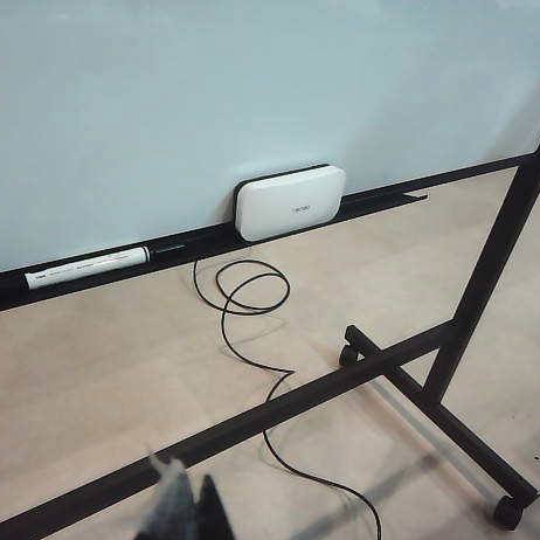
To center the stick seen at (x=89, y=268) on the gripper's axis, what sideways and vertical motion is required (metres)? 0.130 metres left, then 0.136 metres down
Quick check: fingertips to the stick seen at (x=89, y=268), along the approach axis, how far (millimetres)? 348 millimetres
